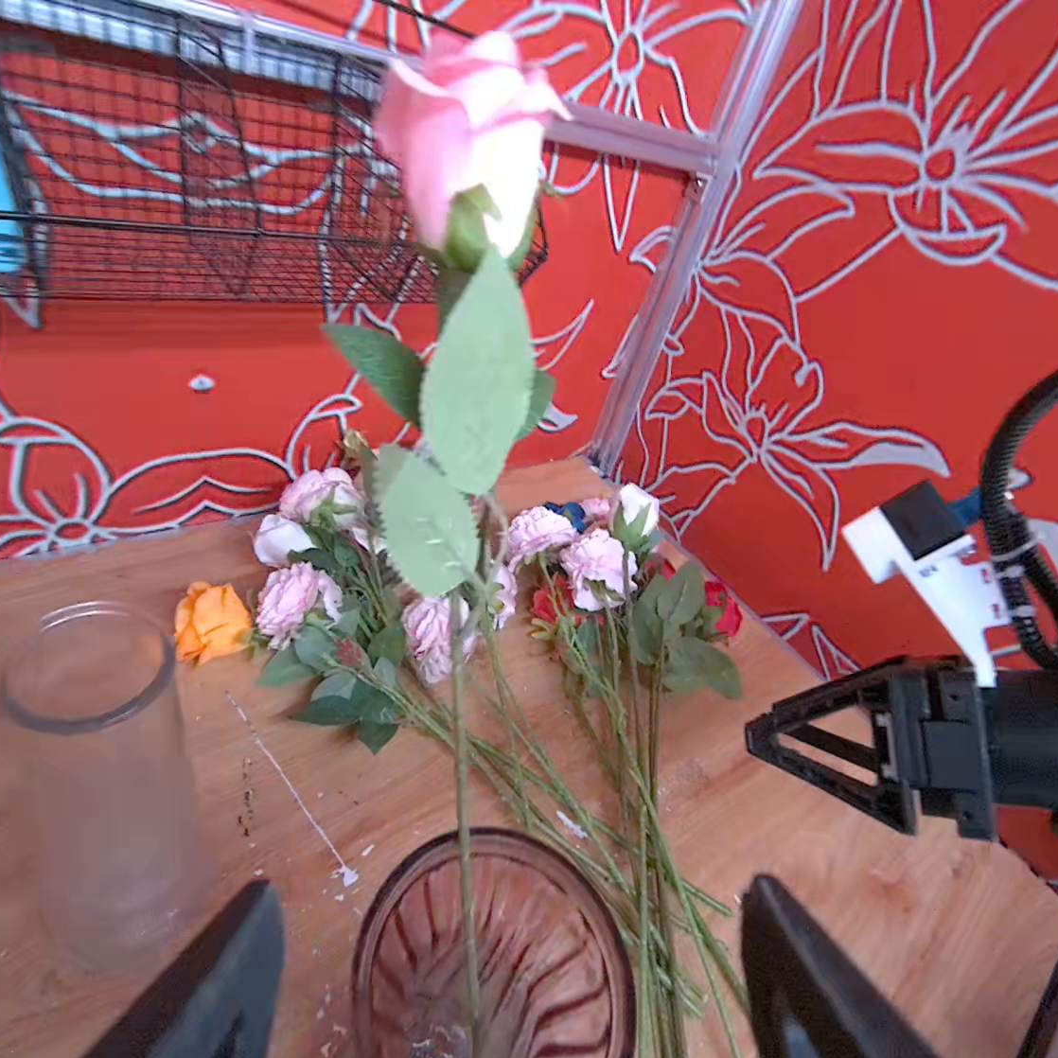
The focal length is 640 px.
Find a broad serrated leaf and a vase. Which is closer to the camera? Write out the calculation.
Broad serrated leaf: at (484, 364), depth ≈ 19.5 cm
Vase: at (559, 1014), depth ≈ 23.0 cm
Comparison: 19.5 < 23.0
Closer: broad serrated leaf
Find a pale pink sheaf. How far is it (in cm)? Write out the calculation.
Pixel: (294, 589)
Edge pixels: (255, 622), (331, 579)
Apparent size = √((331 − 255)² + (622 − 579)²) = 87 px
Physical size ≈ 6.8 cm
Distance from the camera = focal length × physical size ÷ apparent size = 640 × 6.8 ÷ 87 = 50.0 cm
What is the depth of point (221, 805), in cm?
44.5
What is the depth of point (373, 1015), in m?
0.197
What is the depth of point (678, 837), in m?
0.523
